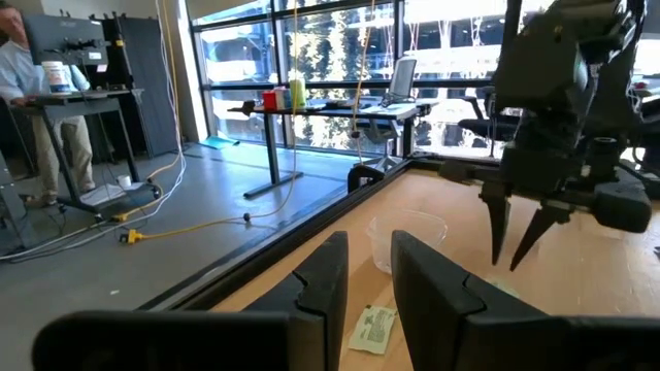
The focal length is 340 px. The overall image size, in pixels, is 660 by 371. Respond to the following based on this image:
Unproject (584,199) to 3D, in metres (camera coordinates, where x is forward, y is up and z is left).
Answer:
(0.304, -0.010, -0.232)

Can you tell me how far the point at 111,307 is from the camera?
1615 mm

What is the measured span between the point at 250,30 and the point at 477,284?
4.463 meters

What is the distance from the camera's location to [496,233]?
0.361m

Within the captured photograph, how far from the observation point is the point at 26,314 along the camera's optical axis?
1592mm

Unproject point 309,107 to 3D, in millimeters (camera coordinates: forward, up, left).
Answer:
(2340, 566, 162)

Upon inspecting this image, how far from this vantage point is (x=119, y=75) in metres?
2.783

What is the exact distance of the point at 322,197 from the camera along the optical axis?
9.462ft

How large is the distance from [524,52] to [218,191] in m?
3.084

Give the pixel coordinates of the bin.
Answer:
(386,239)

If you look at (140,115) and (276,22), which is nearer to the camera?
(140,115)

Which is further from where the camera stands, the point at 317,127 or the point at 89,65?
the point at 317,127

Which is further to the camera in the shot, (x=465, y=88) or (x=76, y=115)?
(x=465, y=88)

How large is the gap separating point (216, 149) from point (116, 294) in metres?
3.083

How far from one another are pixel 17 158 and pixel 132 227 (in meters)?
1.726

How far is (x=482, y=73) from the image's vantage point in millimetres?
2865

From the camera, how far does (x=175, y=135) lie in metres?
4.187

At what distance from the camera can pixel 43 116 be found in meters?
2.378
